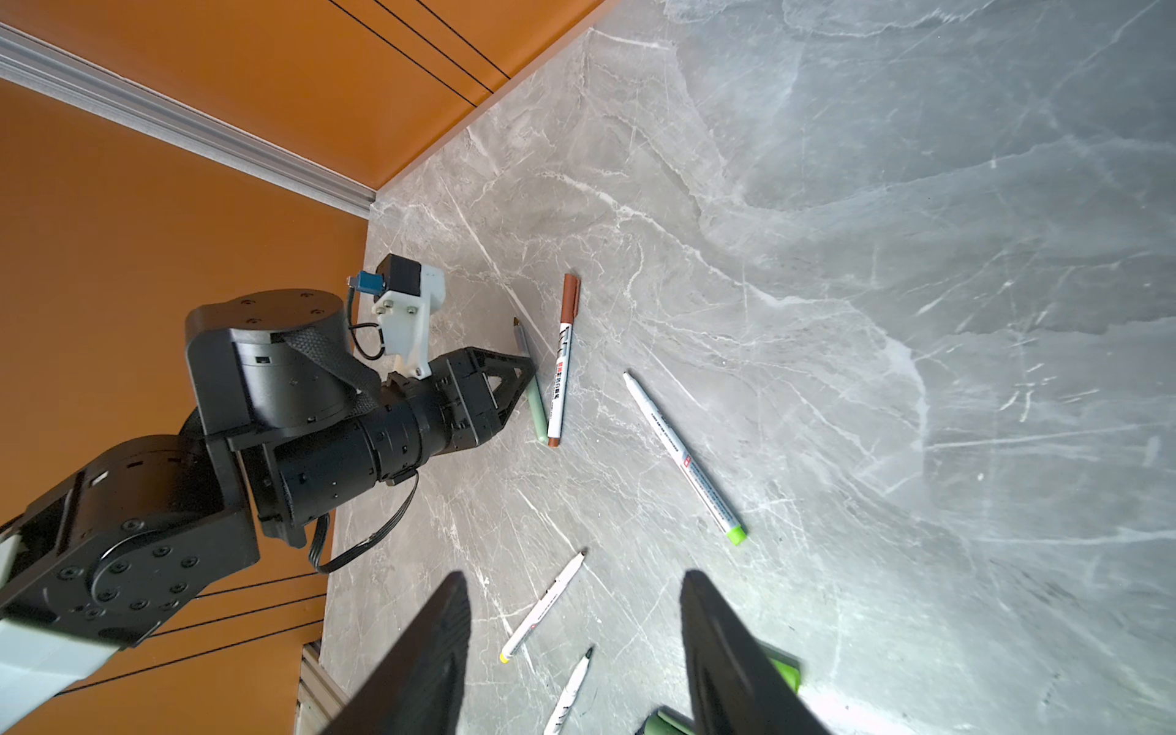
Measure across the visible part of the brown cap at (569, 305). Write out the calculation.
True size: about 4.0 cm
Edge pixels: (568, 322), (572, 274)
Apparent size = sqrt((572 - 568)^2 + (322 - 274)^2) = 48 px
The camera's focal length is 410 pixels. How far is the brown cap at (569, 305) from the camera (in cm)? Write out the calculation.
Depth = focal length * true size / apparent size = 410 * 4.0 / 48 = 34.2 cm
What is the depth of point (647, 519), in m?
0.291
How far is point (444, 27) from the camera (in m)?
0.467
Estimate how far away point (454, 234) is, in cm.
52.3
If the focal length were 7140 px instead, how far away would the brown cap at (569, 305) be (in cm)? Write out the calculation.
Depth = focal length * true size / apparent size = 7140 * 4.0 / 48 = 595.0 cm
